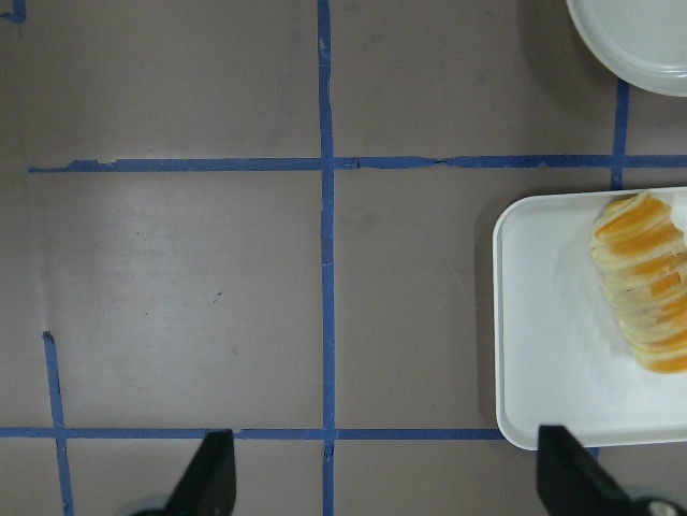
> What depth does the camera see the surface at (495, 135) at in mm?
404
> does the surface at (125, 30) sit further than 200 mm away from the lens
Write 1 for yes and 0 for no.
1
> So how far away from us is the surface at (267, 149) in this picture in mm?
409
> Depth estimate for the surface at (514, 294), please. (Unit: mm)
423
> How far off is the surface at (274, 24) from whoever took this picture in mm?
393
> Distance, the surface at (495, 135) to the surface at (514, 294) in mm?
132
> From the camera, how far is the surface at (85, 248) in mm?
424
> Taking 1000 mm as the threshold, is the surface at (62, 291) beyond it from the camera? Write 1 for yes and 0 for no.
0
